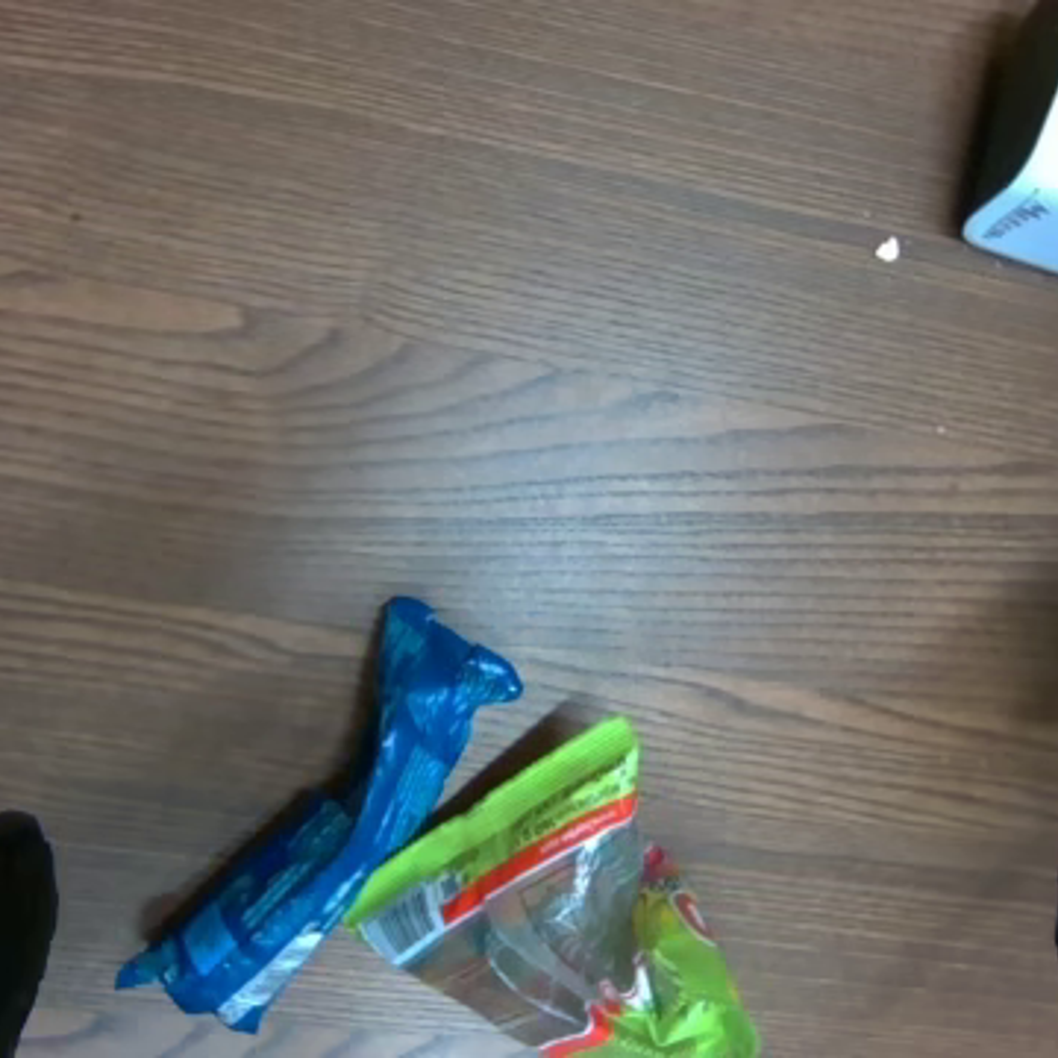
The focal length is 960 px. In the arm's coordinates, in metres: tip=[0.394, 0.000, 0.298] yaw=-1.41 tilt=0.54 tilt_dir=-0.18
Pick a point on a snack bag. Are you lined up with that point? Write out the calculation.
Snack bag: at (527, 909)
Where the gripper would land: (401, 653)
Offset right in the image ≈ 0.045 m
Offset up in the image ≈ -0.090 m
Image right, in the arm's axes = (cos(yaw), sin(yaw)) = (cos(-1.41), sin(-1.41)) = (0.160, -0.987)
Image up, in the arm's axes = (-sin(yaw), cos(yaw)) = (0.987, 0.160)
Move = offset right · image right + offset up · image up = 0.045 · (0.160, -0.987) + (-0.090) · (0.987, 0.160) = (-0.082, -0.059) m
New position = tip + move = (0.394, 0.000) + (-0.082, -0.059) = (0.312, -0.059) m
Distance to move = √((-0.082)² + (-0.059)²) = 0.101 m
Lined up (within 0.02 m)? 0.101 ≥ 0.02, so no
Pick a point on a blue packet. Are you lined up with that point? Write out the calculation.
Blue packet: at (233, 950)
Where the gripper would land: (401, 653)
Offset right in the image ≈ -0.060 m
Offset up in the image ≈ -0.106 m
Image right, in the arm's axes = (cos(yaw), sin(yaw)) = (cos(-1.41), sin(-1.41)) = (0.160, -0.987)
Image up, in the arm's axes = (-sin(yaw), cos(yaw)) = (0.987, 0.160)
Move = offset right · image right + offset up · image up = -0.060 · (0.160, -0.987) + (-0.106) · (0.987, 0.160) = (-0.114, 0.042) m
New position = tip + move = (0.394, 0.000) + (-0.114, 0.042) = (0.280, 0.042) m
Distance to move = √((-0.114)² + 0.042²) = 0.121 m
Lined up (within 0.02 m)? 0.121 ≥ 0.02, so no
